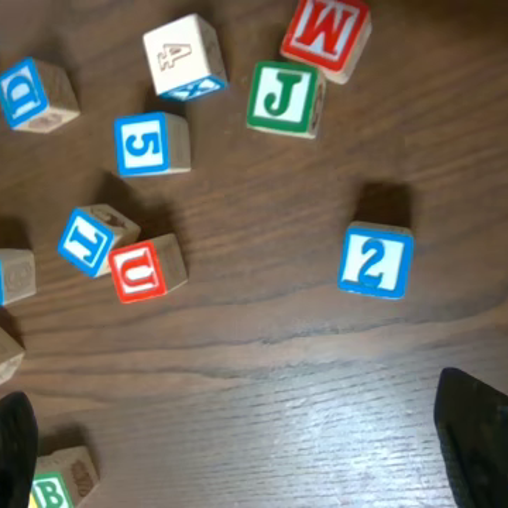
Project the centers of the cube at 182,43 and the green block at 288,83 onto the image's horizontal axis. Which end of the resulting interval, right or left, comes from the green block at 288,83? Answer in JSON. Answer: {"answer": "right"}
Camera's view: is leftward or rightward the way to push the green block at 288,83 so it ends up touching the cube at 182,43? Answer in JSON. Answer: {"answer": "leftward"}
